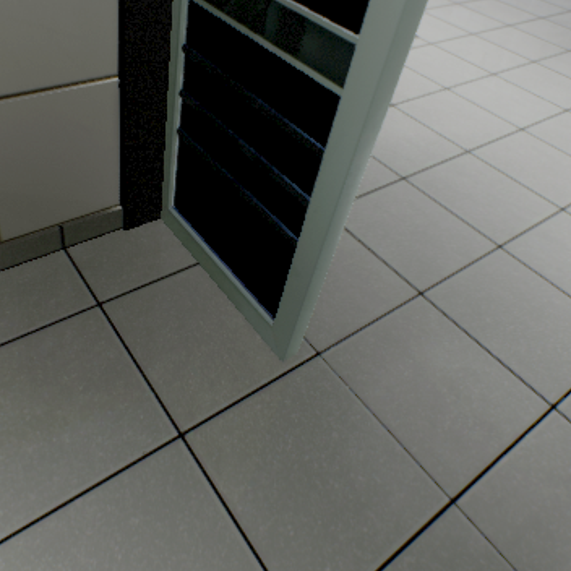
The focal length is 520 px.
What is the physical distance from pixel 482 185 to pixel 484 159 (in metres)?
0.24

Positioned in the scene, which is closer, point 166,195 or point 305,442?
point 305,442

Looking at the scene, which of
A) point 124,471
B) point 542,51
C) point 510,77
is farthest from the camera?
point 542,51

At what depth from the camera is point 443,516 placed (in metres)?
1.44

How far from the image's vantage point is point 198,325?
1647mm

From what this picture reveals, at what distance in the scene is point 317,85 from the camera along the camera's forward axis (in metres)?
1.11

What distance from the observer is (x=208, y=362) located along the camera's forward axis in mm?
1568

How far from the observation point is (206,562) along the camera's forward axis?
1.24 meters

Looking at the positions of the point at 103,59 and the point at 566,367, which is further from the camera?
the point at 566,367

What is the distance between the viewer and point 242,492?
1353 millimetres

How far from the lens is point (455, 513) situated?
1454 millimetres

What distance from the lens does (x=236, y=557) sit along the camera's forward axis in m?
1.26

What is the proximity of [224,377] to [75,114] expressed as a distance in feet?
2.92

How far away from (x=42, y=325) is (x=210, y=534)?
754 mm

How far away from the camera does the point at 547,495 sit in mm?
1548

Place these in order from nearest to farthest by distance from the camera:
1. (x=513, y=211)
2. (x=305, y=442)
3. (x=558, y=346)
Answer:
(x=305, y=442) < (x=558, y=346) < (x=513, y=211)

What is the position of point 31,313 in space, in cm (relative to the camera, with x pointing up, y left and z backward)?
(-8, 79, -153)

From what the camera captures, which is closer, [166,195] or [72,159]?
[72,159]

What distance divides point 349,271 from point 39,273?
109 centimetres

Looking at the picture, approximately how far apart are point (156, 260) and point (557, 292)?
1.48 meters

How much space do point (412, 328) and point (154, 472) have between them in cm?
95

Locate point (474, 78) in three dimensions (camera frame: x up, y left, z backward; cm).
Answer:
(134, -118, -336)

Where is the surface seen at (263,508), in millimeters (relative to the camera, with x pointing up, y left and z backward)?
(-526, 67, -1342)
